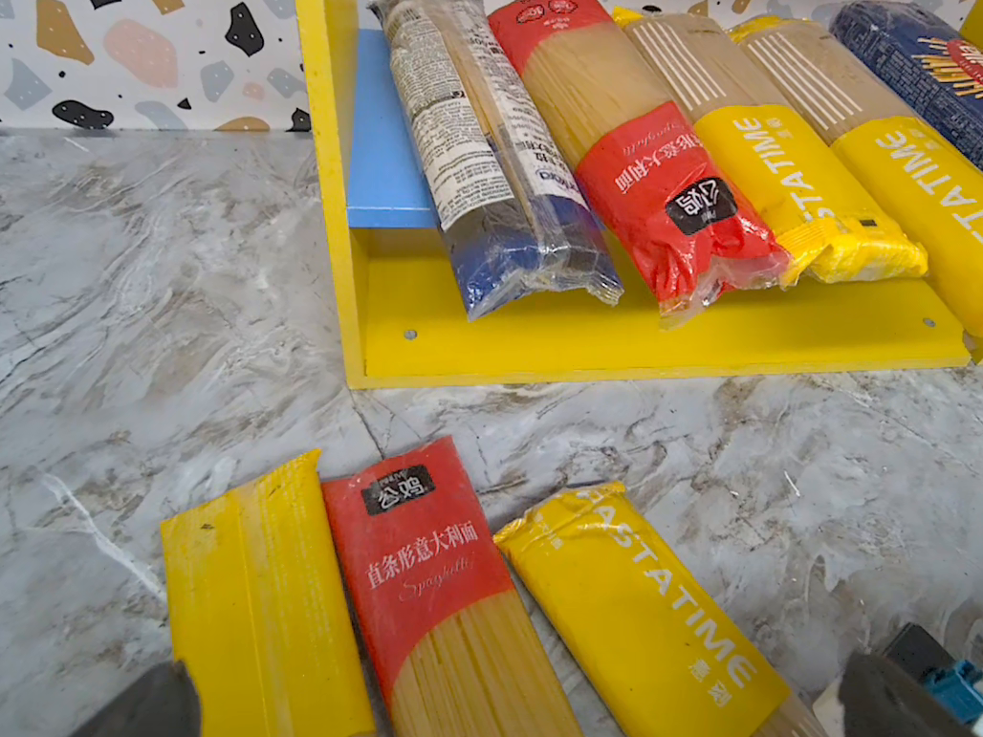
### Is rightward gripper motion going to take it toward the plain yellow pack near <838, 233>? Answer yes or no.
Yes

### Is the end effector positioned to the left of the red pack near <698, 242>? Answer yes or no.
Yes

